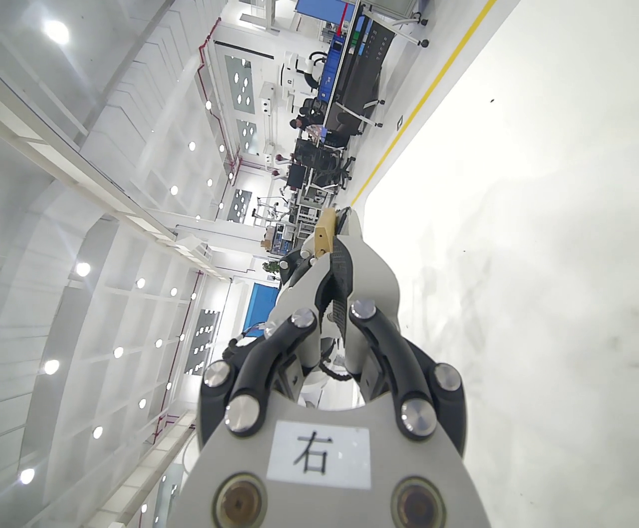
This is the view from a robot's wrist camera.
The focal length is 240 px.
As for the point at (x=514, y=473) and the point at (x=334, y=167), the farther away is the point at (x=334, y=167).
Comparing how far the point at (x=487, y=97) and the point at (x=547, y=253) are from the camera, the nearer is the point at (x=547, y=253).
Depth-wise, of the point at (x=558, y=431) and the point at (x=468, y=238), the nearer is the point at (x=558, y=431).
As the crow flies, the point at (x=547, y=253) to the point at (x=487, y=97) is 22.9 centimeters.
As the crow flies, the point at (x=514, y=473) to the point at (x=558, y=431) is 6.1 centimeters.
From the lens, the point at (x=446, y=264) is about 33.3 centimeters away.
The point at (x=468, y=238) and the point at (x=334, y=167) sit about 495.7 centimeters from each other.
